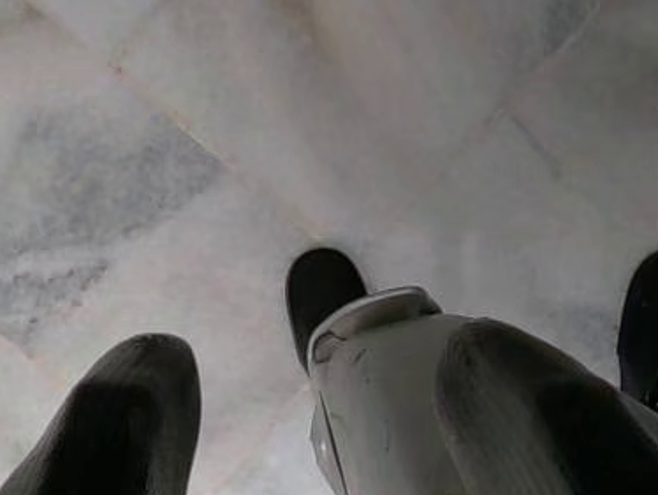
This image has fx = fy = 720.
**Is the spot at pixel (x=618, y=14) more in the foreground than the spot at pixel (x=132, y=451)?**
No.

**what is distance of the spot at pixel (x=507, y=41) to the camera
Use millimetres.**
661 mm.

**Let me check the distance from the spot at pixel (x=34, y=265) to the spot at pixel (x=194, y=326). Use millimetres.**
158 mm.

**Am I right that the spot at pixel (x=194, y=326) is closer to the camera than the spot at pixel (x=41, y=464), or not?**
No.

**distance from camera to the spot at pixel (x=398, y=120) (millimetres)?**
655 mm.

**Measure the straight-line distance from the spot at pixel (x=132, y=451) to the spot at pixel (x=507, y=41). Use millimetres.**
650 mm.

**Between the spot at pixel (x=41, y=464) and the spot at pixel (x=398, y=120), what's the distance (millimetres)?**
611 mm.

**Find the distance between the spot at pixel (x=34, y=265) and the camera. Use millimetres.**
639 mm.

